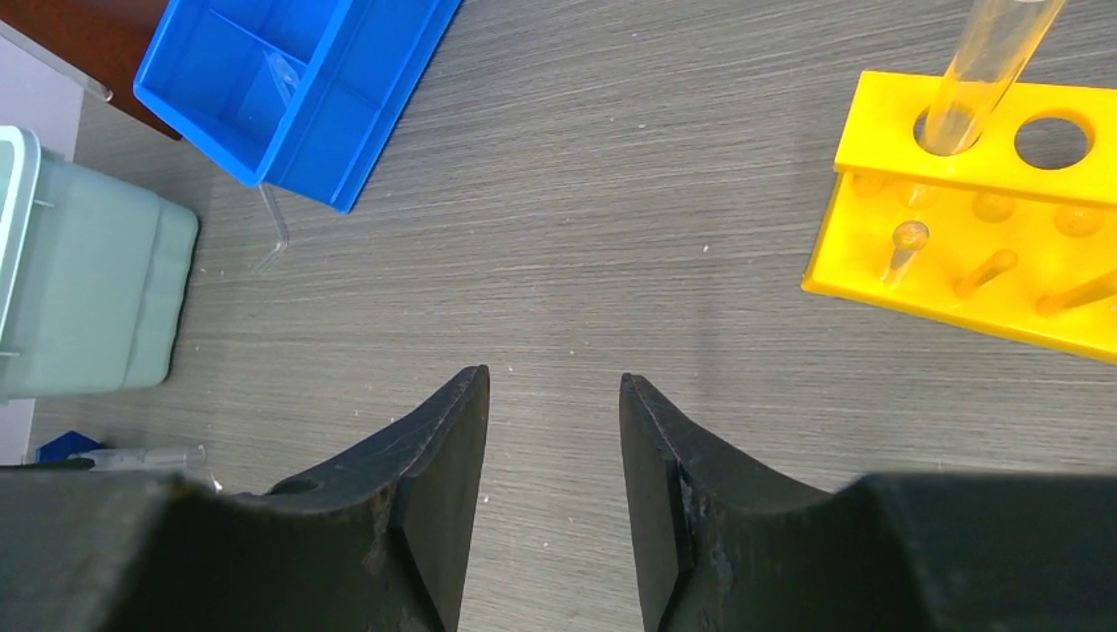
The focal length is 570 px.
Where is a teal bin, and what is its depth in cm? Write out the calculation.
Pixel: (99, 237)
Edge pixels: (98, 173), (98, 391)
Size in pixels = 391 - 173 = 218 px
True size ≈ 17.8 cm
Distance from the camera = focal length × true size / size in pixels = 570 × 17.8 / 218 = 46.5 cm
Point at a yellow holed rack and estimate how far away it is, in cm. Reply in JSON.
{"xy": [1049, 224], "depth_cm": 25.5}
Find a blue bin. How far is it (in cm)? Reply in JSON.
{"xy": [277, 78], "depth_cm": 50.4}
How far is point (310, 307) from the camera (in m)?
0.462
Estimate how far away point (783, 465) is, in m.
0.302
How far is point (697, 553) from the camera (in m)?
0.064
